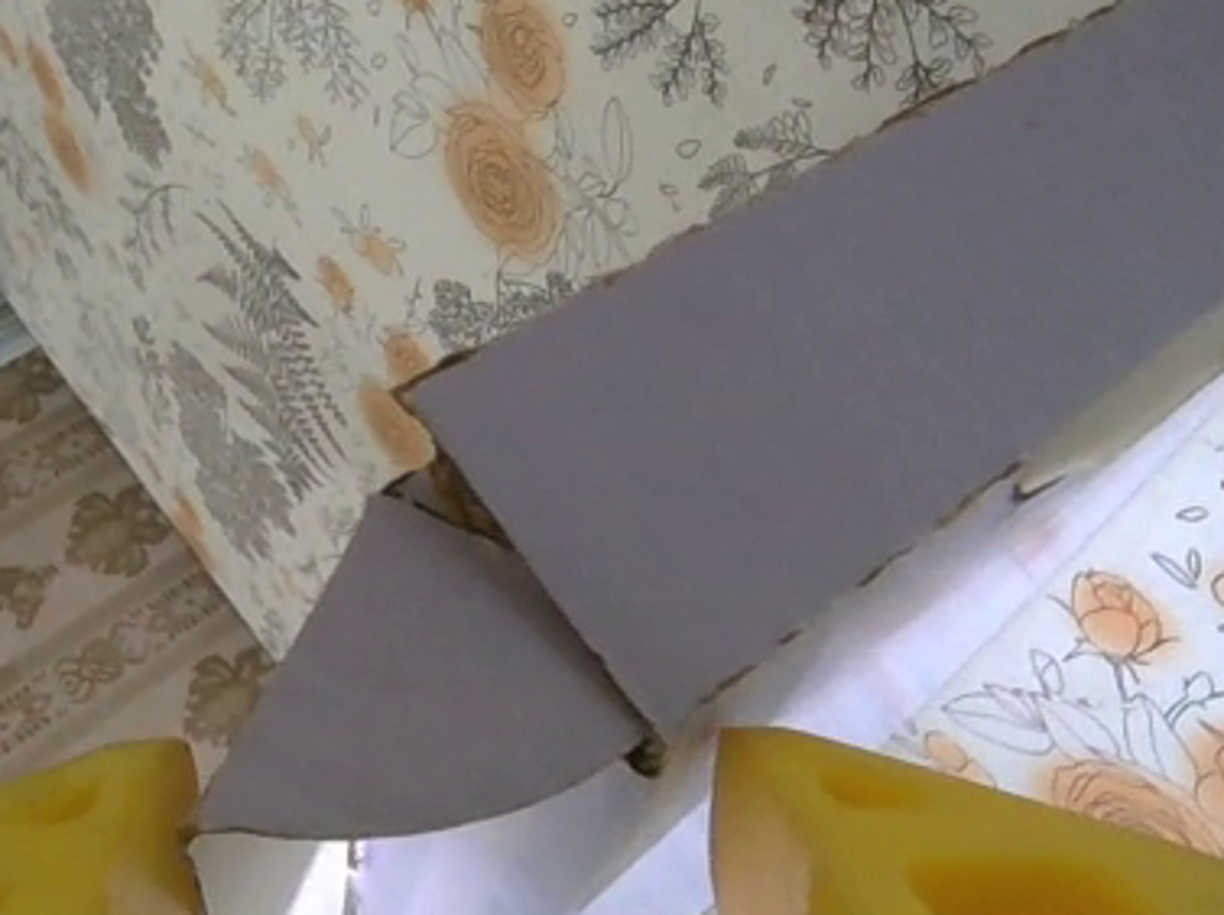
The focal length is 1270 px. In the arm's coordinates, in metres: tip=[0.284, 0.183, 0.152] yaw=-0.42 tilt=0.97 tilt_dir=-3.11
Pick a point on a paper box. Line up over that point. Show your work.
Paper box: pixel (735, 491)
Going straight down, the gripper lands at: (460, 796)
Offset right in the image ~ -0.001 m
Offset up in the image ~ 0.014 m
Image right, in the arm's axes = (cos(yaw), sin(yaw)) = (cos(-0.42), sin(-0.42)) = (0.913, -0.408)
Image up, in the arm's axes = (-sin(yaw), cos(yaw)) = (0.408, 0.913)
Move = offset right * image right + offset up * image up = -0.001 * (0.913, -0.408) + 0.014 * (0.408, 0.913) = (0.005, 0.013) m
Goal = tip + move = (0.284, 0.183) + (0.005, 0.013) = (0.289, 0.196) m
Distance to move = sqrt(0.005**2 + 0.013**2) = 0.014 m
Lined up already (within 0.02 m)? 0.014 < 0.02, so yes
